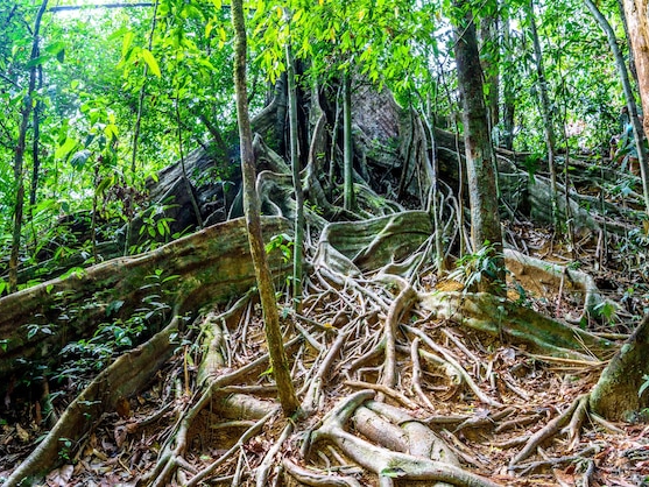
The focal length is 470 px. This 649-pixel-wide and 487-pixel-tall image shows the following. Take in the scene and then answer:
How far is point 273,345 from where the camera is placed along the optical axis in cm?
272

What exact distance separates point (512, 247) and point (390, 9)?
3122 millimetres

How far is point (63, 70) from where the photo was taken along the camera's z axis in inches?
260

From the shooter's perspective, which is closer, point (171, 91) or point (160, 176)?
point (171, 91)

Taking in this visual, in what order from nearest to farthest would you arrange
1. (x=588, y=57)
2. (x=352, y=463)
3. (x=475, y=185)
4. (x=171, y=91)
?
(x=352, y=463) → (x=475, y=185) → (x=171, y=91) → (x=588, y=57)

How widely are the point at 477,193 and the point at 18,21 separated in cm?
463

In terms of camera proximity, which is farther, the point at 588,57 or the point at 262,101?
the point at 262,101

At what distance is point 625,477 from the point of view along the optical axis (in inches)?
89.9

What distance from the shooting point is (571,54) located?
572 cm

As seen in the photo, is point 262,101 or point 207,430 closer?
point 207,430

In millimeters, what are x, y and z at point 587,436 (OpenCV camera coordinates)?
(1487, 1090, 2700)

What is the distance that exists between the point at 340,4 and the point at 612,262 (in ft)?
12.8

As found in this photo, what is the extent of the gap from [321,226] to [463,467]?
3.99 m

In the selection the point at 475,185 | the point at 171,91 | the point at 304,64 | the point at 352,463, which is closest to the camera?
the point at 352,463

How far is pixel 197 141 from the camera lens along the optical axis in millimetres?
7421

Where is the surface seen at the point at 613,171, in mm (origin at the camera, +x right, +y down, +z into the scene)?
(3870, -960, 6416)

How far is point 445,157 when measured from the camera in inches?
289

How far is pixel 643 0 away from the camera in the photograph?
153 centimetres

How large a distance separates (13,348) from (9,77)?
10.3ft

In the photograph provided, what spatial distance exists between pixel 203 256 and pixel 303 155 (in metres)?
3.90

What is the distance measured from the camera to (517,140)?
8225mm

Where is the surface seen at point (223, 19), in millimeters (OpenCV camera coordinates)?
(-1434, -3167, 6598)

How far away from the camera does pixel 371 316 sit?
4.29 meters
